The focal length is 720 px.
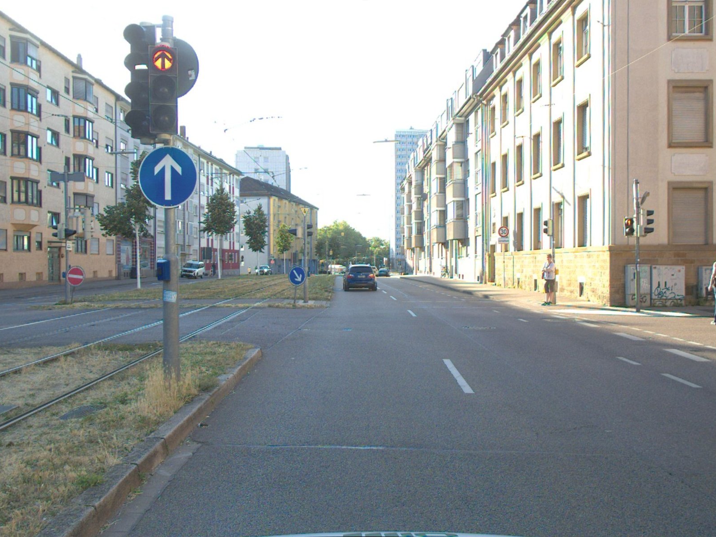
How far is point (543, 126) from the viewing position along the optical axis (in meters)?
32.9

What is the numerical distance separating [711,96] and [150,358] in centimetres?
2216

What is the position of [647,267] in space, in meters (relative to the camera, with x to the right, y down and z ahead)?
(9.93, -0.04, 24.69)

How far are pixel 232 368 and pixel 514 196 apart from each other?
3129 cm

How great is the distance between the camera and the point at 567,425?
6958 millimetres

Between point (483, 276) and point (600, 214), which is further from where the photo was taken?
point (483, 276)

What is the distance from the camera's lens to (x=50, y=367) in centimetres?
1032

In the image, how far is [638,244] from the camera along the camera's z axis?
2327 centimetres

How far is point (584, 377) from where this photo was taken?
999 centimetres

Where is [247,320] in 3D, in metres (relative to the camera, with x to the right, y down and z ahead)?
(-2.83, 1.26, 18.48)

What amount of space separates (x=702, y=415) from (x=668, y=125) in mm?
20053

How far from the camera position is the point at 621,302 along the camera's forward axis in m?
25.1

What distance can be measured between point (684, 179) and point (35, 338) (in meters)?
21.3

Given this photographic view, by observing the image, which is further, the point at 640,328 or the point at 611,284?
the point at 611,284

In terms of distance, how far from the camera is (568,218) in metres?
29.7

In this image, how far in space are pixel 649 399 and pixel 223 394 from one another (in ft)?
16.0

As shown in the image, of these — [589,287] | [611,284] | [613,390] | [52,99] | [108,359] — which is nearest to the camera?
[613,390]

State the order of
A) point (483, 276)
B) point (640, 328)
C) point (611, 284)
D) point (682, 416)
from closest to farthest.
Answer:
point (682, 416) < point (640, 328) < point (611, 284) < point (483, 276)

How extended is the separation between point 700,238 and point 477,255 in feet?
78.5

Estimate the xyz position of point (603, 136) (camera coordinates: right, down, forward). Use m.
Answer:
(8.79, -4.50, 25.73)

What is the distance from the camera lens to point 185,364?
9.86m

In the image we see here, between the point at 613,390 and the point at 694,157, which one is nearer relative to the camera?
the point at 613,390

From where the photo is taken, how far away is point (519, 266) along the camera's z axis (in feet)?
123
